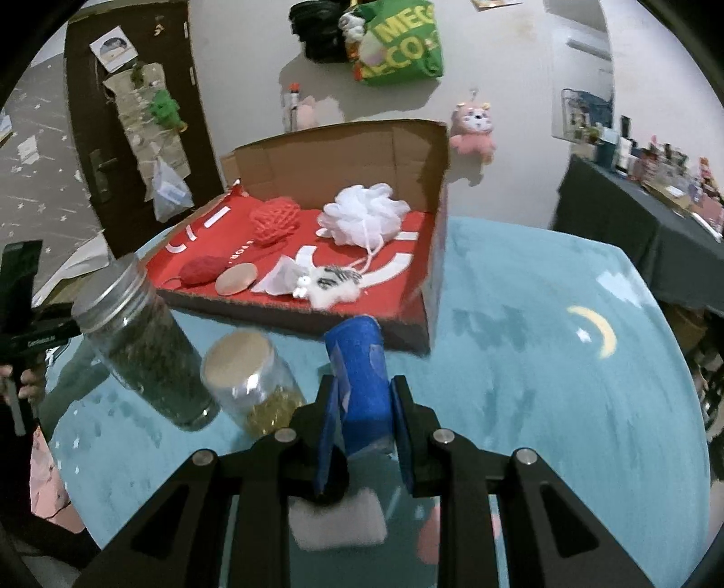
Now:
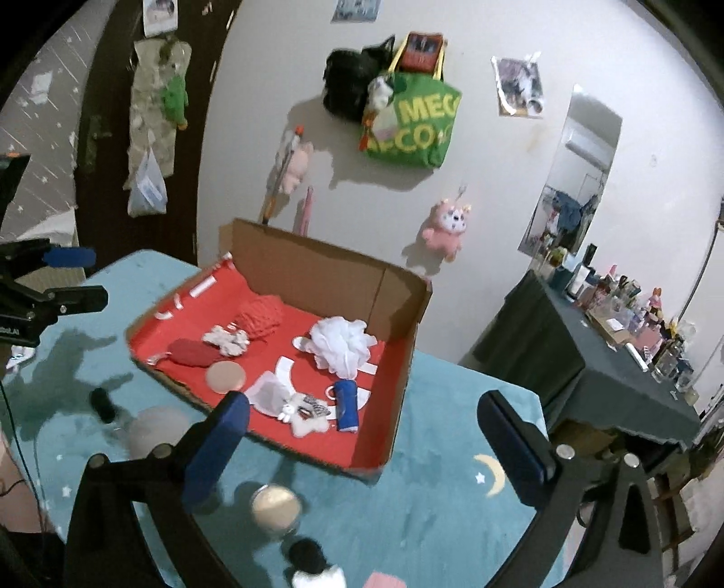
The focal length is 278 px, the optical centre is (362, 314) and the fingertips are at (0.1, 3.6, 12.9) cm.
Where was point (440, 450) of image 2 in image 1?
[517, 302]
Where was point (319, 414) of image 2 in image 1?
[345, 280]
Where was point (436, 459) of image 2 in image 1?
[515, 313]
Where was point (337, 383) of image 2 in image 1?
[369, 254]
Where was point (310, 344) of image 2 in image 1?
[322, 217]
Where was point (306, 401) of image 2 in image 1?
[328, 270]
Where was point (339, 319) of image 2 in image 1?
[355, 187]
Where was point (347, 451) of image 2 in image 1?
[385, 311]
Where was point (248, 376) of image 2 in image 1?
[261, 269]
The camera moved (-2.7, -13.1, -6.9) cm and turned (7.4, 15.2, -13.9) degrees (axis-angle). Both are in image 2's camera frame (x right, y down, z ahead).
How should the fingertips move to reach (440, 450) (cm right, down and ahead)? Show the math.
Same point in image 1: (517, 302)
Lens distortion: too large to triangulate
Depth ≈ 32.6 cm
Right of the camera ≈ 10.2 cm
Down from the camera ≈ 18.0 cm
From the fingertips = (right, down, depth) - fingertips = (10.2, 18.0, 32.6) - (0.1, 3.6, 12.9) = (10.1, 14.4, 19.7) cm
Between the fingers? no
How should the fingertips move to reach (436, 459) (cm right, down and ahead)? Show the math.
Same point in image 1: (515, 313)
Lens distortion: too large to triangulate
Depth ≈ 31.3 cm
Right of the camera ≈ 9.5 cm
Down from the camera ≈ 18.6 cm
From the fingertips = (right, down, depth) - fingertips = (9.5, 18.6, 31.3) - (0.1, 3.6, 12.9) = (9.4, 15.0, 18.4) cm
Between the fingers? no
